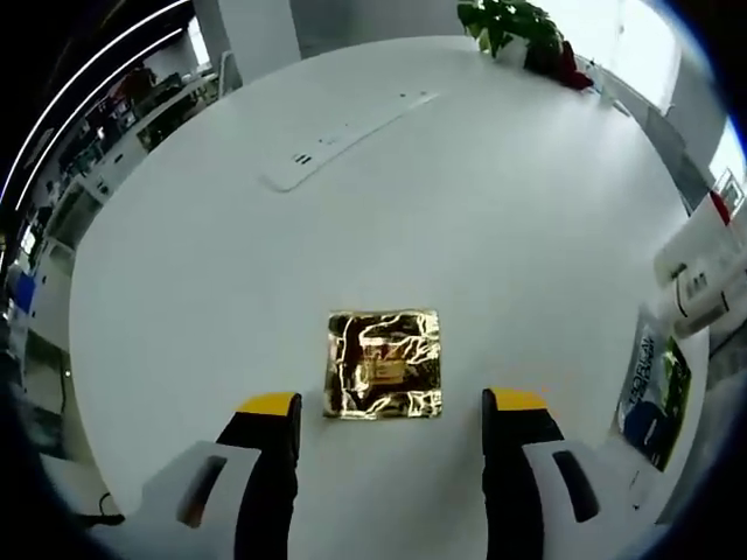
1. Tell me the distance from the camera to the gold foil sachet. I need it in cm. Return JSON.
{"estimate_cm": 13.1}
2. What's the minimum gripper opening that fits around the gold foil sachet? I need it in cm. Return JSON.
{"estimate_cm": 6.4}
